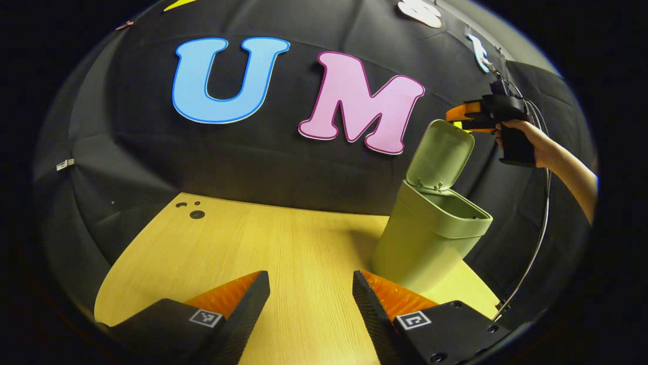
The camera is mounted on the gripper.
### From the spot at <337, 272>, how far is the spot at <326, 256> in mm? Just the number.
66

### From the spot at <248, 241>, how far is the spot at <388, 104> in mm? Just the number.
604

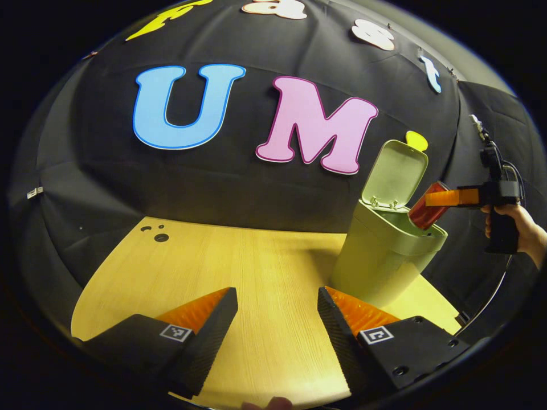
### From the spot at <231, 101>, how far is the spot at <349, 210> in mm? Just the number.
593

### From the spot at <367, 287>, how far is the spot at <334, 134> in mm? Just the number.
486

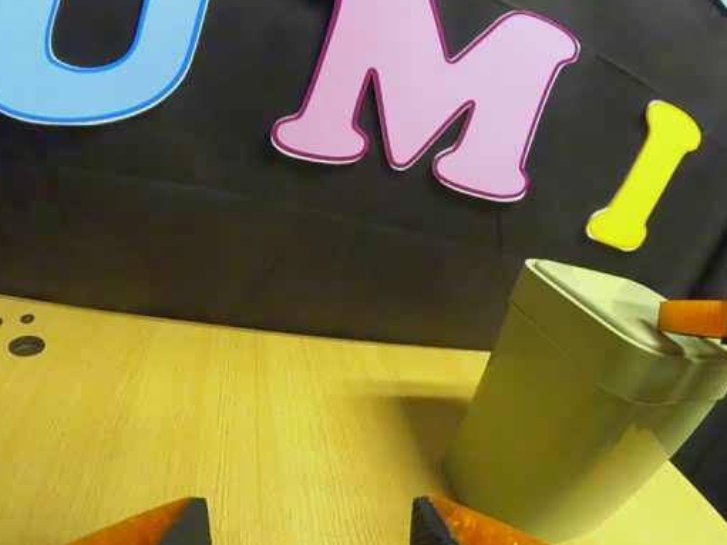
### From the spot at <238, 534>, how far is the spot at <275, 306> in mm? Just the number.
373

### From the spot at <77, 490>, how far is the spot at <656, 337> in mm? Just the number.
514

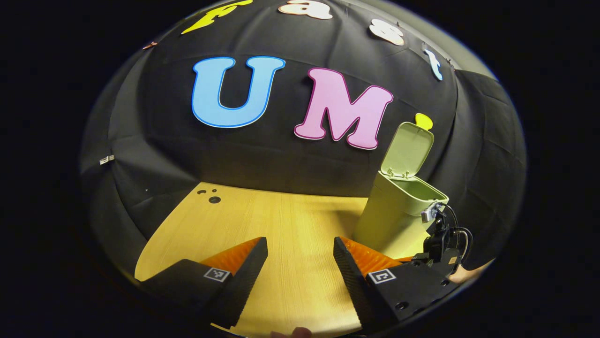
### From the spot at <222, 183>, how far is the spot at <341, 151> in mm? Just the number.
545

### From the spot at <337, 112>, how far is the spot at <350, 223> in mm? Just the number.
487

